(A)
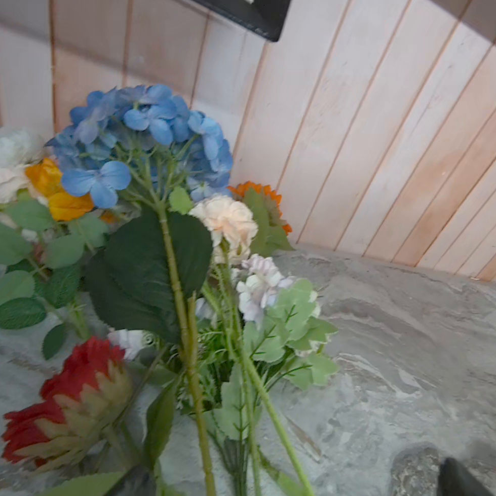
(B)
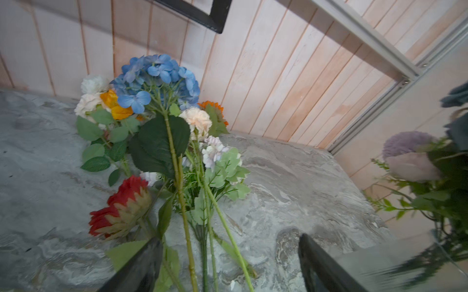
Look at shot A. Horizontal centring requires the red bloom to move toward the right.
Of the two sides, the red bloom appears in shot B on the left.
